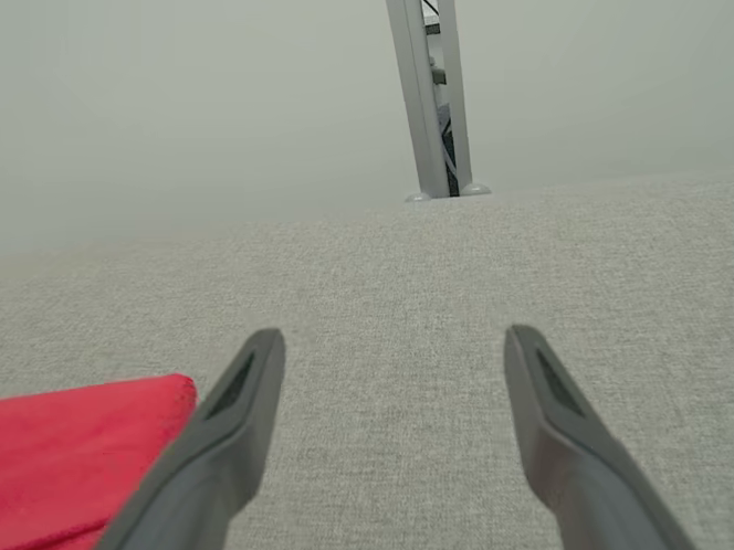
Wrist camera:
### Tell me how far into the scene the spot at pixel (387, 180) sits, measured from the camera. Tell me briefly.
Roughly 68.5 cm.

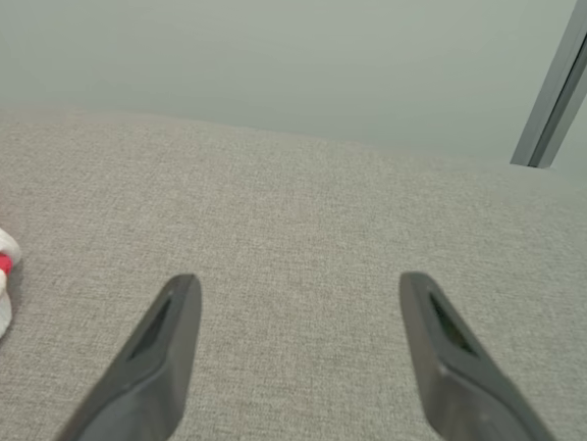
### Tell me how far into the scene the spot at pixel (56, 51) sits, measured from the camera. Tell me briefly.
Roughly 67.8 cm.

